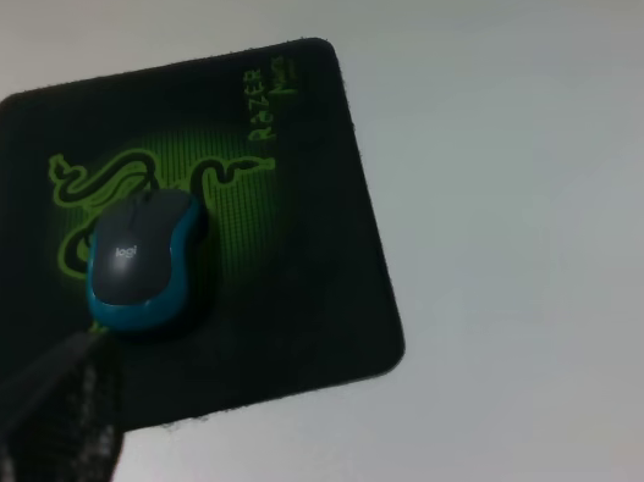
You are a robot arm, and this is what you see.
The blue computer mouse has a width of 2.1 inches.
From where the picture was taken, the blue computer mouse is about 15.4 inches away.
